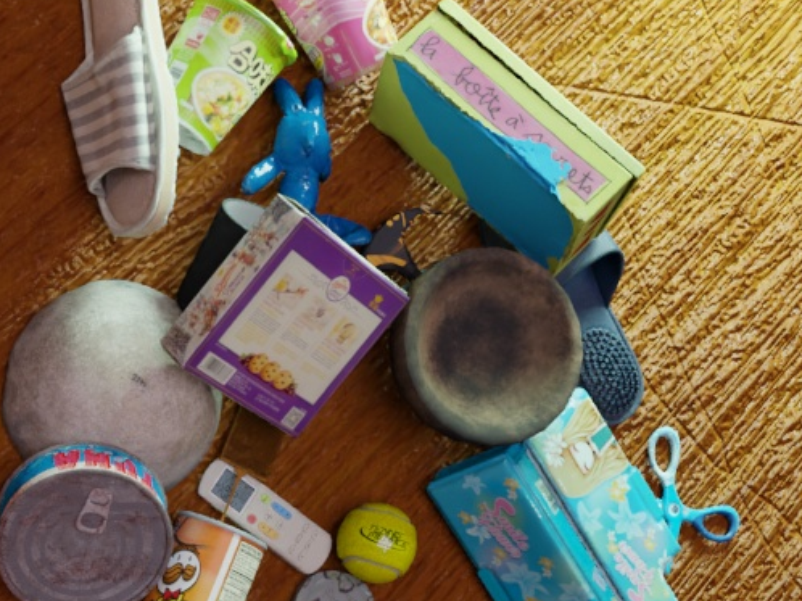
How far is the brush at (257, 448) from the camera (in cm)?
119.4
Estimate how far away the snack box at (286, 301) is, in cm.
113.3
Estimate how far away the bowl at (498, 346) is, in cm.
121.6
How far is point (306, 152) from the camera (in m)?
1.192
